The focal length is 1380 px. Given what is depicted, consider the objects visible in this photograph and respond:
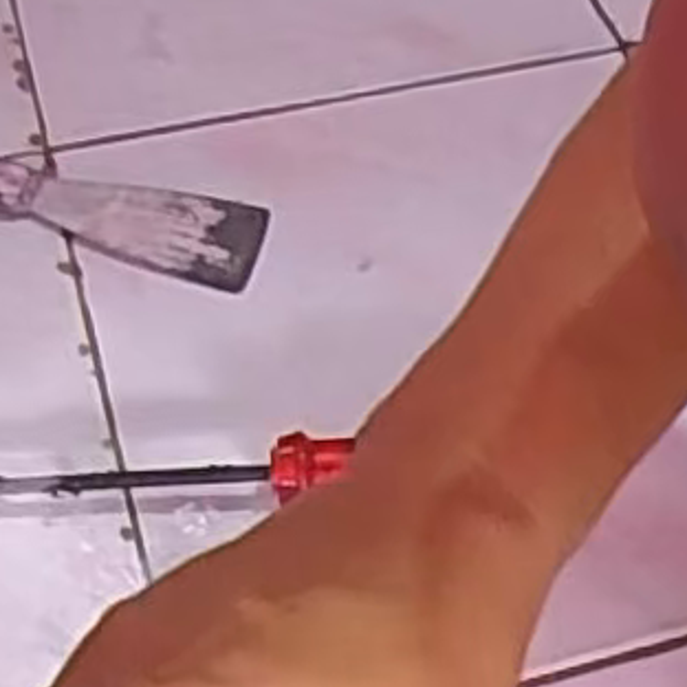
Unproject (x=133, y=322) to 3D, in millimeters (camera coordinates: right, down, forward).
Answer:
(-90, -9, 589)

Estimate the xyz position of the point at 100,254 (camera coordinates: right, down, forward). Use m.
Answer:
(-0.108, -0.040, 0.607)

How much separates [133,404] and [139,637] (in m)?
0.314

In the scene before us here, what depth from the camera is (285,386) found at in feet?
1.877

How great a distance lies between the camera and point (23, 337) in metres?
0.585

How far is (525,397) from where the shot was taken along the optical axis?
0.987ft

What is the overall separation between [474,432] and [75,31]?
0.456 meters

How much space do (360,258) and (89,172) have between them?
13.4 centimetres

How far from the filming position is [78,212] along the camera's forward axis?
2.029 feet

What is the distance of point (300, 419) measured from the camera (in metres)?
0.559

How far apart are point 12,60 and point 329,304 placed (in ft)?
0.714

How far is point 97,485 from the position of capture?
52.9 centimetres

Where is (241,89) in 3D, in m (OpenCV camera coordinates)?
(-0.051, -0.126, 0.674)

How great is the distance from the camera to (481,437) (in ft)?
0.970

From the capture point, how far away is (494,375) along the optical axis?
305mm

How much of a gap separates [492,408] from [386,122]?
0.392 metres

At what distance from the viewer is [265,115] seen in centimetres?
66.6
